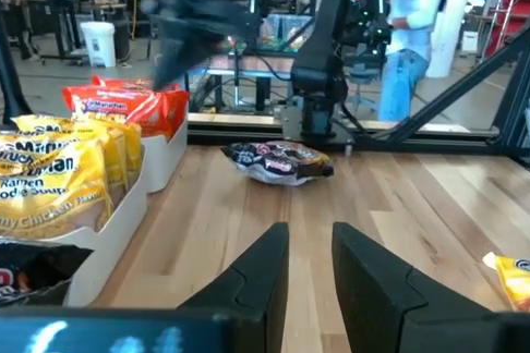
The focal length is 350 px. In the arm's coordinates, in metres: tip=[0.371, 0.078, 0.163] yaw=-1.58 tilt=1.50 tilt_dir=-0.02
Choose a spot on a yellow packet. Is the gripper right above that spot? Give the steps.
Yellow packet: at (32, 196)
Spot straight below the gripper: below the picture
Gap right in the picture ≈ -0.229 m
Gap up in the picture ≈ 0.184 m
Picture right, in the arm's axes = (cos(yaw), sin(yaw)) = (cos(-1.58), sin(-1.58)) = (-0.009, -1.000)
Picture up, in the arm's axes = (-sin(yaw), cos(yaw)) = (1.000, -0.009)
Move = gap right × picture right + gap up × picture up = -0.229 × (-0.009, -1.000) + 0.184 × (1.000, -0.009) = (0.186, 0.227) m
Target = tip + move = (0.371, 0.078) + (0.186, 0.227) = (0.557, 0.305) m
Distance to move = √(0.186² + 0.227²) = 0.293 m
Lined up (within 0.02 m)? 0.293 ≥ 0.02, so no
